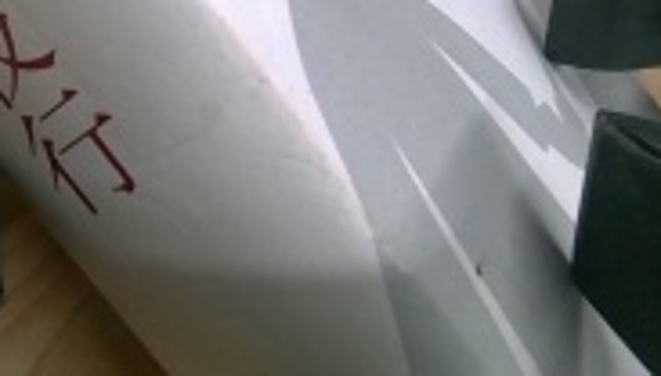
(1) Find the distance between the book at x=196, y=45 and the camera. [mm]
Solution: 69 millimetres
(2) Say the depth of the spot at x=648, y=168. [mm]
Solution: 89 millimetres
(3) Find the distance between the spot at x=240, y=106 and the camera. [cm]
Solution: 7.0 centimetres
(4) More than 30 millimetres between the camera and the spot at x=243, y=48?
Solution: yes
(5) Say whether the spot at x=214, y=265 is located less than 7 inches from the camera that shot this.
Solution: yes
